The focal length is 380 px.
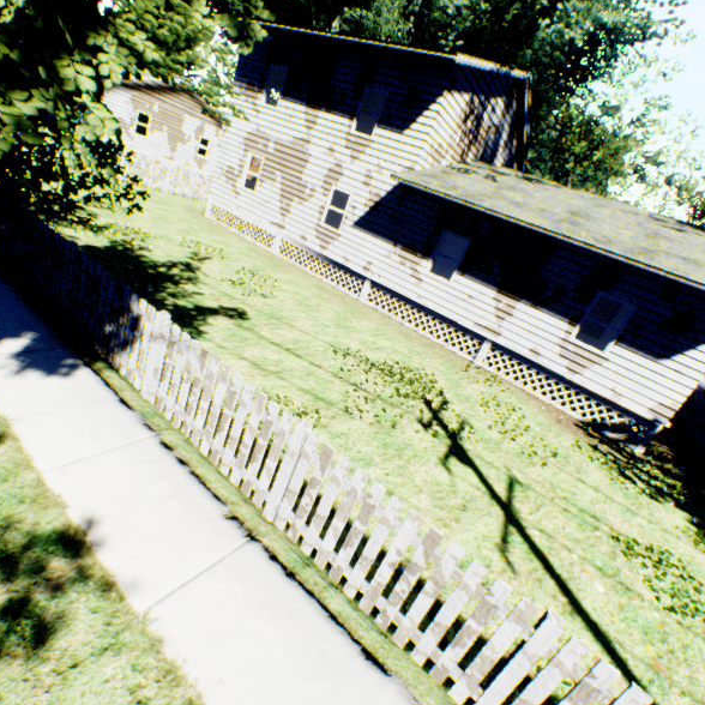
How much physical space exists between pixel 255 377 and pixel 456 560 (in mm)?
4789

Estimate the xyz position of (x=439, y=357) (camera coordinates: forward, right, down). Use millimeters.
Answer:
(12192, 2749, 169)

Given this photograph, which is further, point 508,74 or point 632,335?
point 508,74

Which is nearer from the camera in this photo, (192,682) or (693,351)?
(192,682)

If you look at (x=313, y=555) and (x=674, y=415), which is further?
(x=674, y=415)

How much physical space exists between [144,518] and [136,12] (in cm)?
381

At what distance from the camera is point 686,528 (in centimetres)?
769

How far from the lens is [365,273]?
1463 centimetres

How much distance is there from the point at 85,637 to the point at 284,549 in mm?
1674

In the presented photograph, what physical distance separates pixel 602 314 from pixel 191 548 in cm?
2128

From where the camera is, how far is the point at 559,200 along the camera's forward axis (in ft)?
43.1

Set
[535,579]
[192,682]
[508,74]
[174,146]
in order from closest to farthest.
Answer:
[192,682] → [535,579] → [508,74] → [174,146]

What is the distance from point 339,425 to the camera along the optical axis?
6511 millimetres

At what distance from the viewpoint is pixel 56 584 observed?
113 inches

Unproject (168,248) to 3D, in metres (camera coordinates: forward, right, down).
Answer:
(12.07, -5.82, -3.28)

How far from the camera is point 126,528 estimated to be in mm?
3464

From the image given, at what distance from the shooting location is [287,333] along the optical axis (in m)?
9.32

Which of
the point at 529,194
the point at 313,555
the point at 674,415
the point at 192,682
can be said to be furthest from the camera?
the point at 674,415

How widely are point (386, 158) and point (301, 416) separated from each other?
36.5 ft

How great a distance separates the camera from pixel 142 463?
4168 millimetres

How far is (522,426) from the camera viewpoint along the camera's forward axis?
9528 millimetres

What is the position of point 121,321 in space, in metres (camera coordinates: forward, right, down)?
(5.31, -3.21, -0.43)

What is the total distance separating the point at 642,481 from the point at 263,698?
9915mm
